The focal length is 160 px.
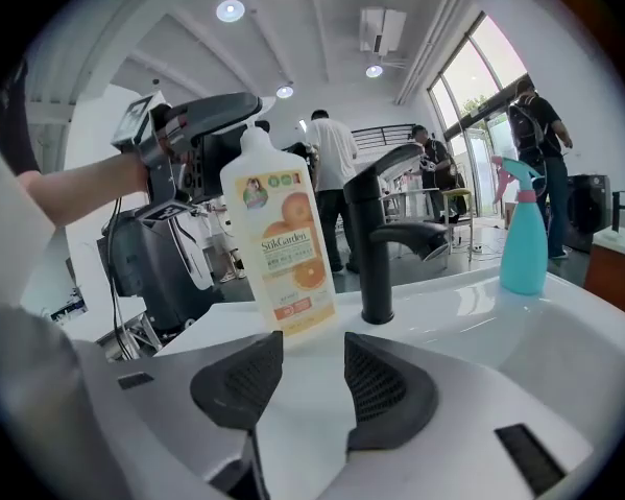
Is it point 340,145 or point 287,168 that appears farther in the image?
point 340,145

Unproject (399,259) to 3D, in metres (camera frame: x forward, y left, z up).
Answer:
(1.731, -1.027, -0.106)

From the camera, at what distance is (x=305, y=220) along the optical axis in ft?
0.58

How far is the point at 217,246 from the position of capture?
7.208 feet

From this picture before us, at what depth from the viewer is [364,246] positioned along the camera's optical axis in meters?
0.17

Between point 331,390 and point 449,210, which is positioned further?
point 449,210

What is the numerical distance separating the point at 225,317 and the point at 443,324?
366mm

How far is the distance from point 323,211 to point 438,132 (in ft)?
18.64

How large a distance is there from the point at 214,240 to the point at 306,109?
6222mm

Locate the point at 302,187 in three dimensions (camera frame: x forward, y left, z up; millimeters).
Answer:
(173, 12, 71)

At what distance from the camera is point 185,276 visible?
1.09m

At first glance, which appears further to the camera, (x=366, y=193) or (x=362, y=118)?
(x=362, y=118)

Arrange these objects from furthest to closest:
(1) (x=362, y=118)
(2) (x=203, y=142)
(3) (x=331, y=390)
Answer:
(1) (x=362, y=118), (2) (x=203, y=142), (3) (x=331, y=390)

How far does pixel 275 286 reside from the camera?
16.6 cm

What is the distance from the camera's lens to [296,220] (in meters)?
0.17

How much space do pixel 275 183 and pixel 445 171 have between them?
2.22m

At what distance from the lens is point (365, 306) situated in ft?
0.65

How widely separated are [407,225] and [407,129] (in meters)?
7.37

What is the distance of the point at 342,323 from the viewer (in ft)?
0.69

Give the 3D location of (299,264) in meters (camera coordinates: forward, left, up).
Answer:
(0.177, 0.014, -0.017)

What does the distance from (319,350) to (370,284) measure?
0.335ft

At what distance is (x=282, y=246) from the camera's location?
16.7cm

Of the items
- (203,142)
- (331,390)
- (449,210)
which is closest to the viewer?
(331,390)
